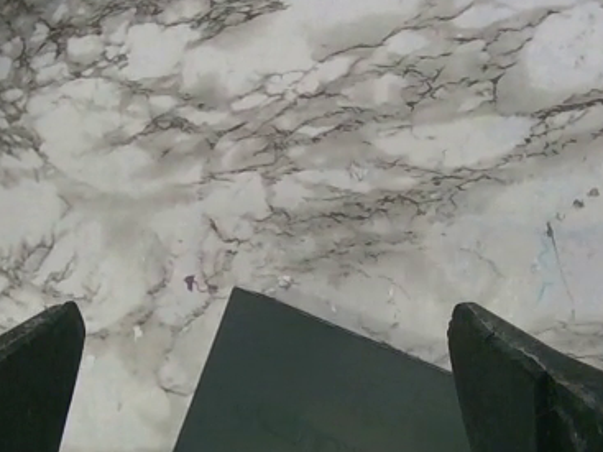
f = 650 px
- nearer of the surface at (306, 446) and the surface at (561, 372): surface at (561, 372)
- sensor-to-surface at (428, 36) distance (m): 0.332
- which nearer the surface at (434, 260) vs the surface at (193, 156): surface at (434, 260)
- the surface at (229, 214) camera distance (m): 0.365
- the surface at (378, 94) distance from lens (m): 0.337
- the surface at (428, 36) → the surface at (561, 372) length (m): 0.262
